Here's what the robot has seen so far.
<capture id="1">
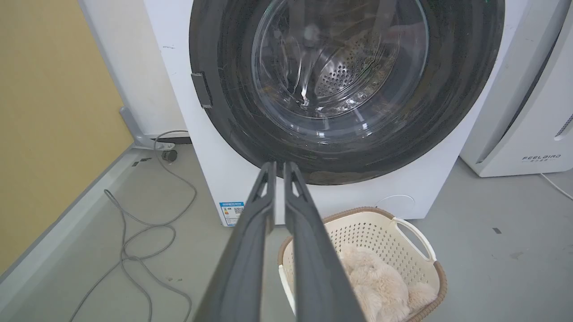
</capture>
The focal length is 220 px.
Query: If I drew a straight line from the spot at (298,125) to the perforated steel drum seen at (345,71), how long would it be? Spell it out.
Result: fourteen centimetres
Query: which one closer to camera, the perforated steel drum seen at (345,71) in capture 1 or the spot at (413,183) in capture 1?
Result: the perforated steel drum seen at (345,71) in capture 1
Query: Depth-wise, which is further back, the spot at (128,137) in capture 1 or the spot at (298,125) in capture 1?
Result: the spot at (128,137) in capture 1
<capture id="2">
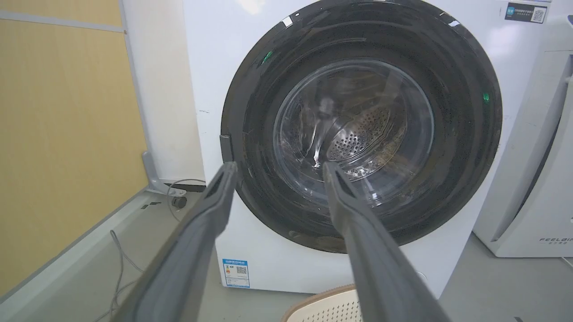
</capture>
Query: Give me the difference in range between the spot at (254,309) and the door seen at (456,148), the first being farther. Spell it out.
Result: twenty-two centimetres
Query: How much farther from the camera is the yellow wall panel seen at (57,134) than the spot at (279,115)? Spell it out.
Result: twenty-two centimetres
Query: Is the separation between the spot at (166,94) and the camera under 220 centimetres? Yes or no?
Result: yes
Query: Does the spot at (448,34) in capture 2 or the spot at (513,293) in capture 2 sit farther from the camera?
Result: the spot at (513,293) in capture 2
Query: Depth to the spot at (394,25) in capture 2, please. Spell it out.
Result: thirty-two centimetres
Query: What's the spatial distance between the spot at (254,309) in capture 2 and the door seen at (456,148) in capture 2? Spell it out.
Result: sixty-two centimetres
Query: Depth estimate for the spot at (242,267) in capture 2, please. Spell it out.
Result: fifty-eight centimetres
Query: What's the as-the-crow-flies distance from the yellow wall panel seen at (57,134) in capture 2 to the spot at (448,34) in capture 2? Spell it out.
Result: one hundred two centimetres
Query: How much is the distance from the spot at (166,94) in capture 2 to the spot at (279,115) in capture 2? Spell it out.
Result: seventy-seven centimetres
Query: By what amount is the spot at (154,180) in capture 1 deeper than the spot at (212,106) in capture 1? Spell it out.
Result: fifty-four centimetres
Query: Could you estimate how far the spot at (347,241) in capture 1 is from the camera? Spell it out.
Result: fifty-eight centimetres
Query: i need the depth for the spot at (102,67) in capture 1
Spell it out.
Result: eighty-six centimetres
